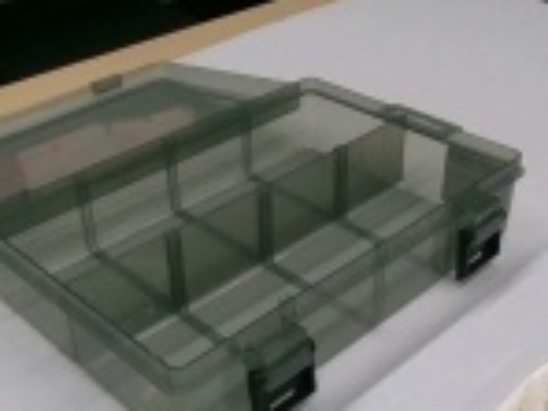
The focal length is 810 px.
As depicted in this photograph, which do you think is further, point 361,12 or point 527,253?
point 361,12

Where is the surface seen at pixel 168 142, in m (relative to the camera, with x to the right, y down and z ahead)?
(-0.049, -0.029, 0.377)

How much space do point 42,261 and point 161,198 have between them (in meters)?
0.066

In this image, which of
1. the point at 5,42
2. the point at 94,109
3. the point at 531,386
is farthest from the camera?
the point at 5,42

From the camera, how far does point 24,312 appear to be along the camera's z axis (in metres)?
0.320

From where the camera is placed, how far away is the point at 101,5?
129.0 cm

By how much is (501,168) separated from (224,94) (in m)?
0.192

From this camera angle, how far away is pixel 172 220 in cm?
38.7

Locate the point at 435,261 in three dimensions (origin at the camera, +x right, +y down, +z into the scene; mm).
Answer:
(66, 23, 329)

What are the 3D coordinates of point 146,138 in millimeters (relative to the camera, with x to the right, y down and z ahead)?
(-71, -37, 448)

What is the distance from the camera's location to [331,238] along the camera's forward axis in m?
0.369

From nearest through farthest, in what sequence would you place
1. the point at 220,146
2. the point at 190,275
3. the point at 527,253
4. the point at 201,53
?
1. the point at 190,275
2. the point at 527,253
3. the point at 220,146
4. the point at 201,53

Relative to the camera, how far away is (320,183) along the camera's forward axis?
362 millimetres

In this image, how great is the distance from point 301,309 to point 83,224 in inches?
5.16

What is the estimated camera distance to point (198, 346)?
30.8 centimetres

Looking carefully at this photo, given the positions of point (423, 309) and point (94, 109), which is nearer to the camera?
point (423, 309)

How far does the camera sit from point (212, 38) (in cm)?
65.3

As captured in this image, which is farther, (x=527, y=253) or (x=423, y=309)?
(x=527, y=253)

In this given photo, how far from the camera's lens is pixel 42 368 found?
0.977 feet

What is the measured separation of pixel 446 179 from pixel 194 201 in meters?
0.123

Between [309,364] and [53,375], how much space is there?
97 millimetres

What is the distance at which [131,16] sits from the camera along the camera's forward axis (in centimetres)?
125.1

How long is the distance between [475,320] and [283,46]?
318mm
